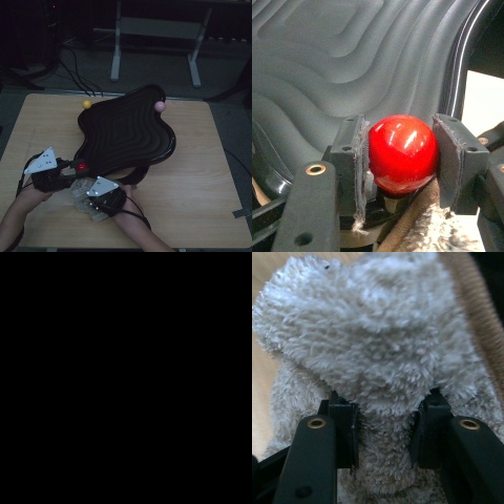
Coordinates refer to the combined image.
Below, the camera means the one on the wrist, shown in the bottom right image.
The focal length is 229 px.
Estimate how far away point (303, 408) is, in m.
0.109
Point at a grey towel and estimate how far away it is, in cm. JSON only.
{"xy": [366, 352], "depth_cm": 8.1}
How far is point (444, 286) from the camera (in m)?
0.084
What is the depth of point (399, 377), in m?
0.082
